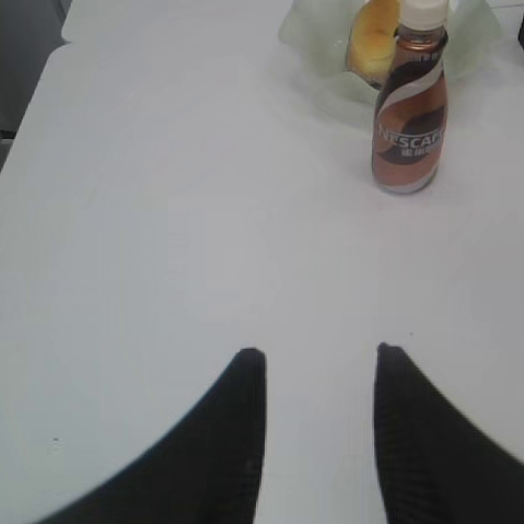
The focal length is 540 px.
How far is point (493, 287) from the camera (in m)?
0.409
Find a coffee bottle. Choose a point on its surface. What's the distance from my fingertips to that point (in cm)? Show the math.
Where the fingertips would meet: pixel (320, 386), depth: about 12.0 cm
Coffee bottle: pixel (410, 108), depth: about 40.4 cm
Forward = object depth - fingertip depth = 40.4 - 12.0 = 28.4 cm
Right of the fingertips: about 7.3 cm
Down from the fingertips: about -13.3 cm
Distance = sqrt(forward^2 + right^2 + down^2) = sqrt(28.4^2 + 7.3^2 + (-13.3)^2) = 32.2 cm
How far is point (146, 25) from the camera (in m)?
0.668
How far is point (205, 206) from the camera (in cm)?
47.6
